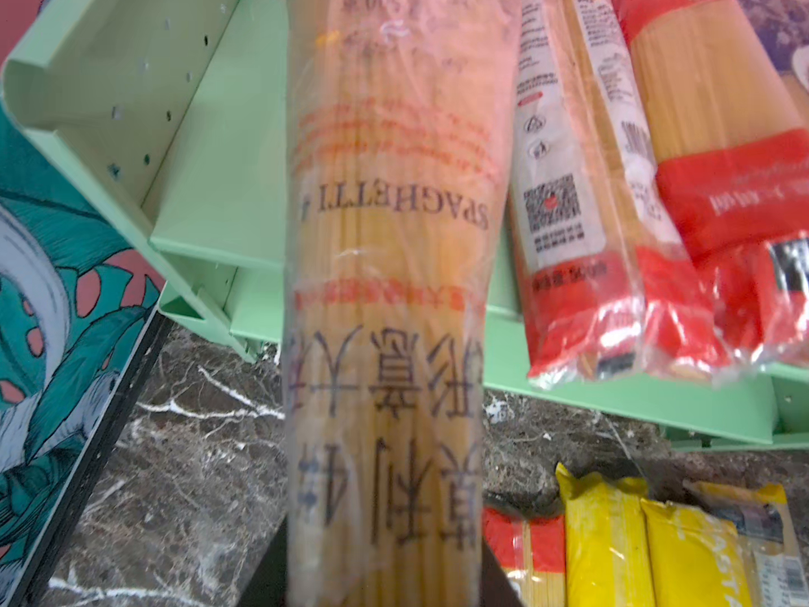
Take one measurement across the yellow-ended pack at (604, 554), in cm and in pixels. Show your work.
Actual span ≈ 7.4 cm
Opposite edges: (567, 557), (647, 551)
Span in pixels = √((647 − 567)² + (557 − 551)²) = 80 px
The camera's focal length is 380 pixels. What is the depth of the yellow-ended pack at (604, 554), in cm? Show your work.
Distance from the camera = focal length × actual span / span in pixels = 380 × 7.4 / 80 = 35.1 cm
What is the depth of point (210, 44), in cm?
24.3
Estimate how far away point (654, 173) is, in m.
0.19
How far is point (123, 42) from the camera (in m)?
0.17
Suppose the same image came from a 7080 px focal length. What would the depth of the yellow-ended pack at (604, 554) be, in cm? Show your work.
Distance from the camera = focal length × actual span / span in pixels = 7080 × 7.4 / 80 = 654.9 cm
